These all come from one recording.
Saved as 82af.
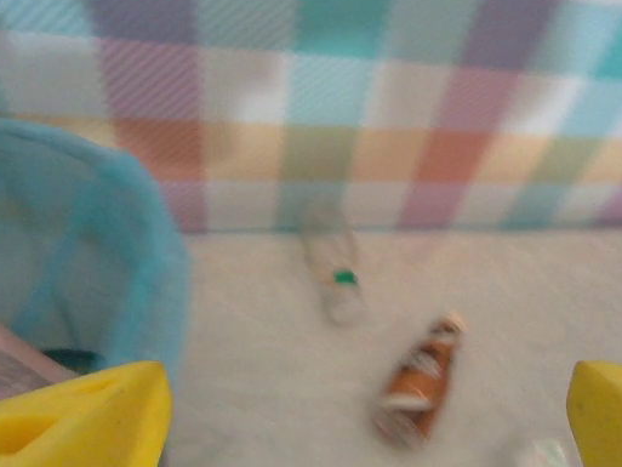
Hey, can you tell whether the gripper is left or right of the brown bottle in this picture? Left.
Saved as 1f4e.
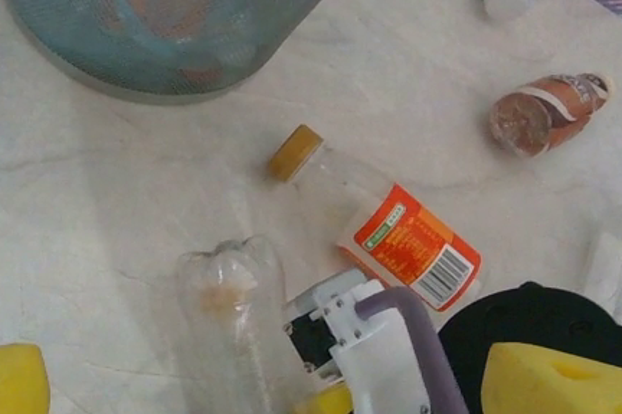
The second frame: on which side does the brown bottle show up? Right.
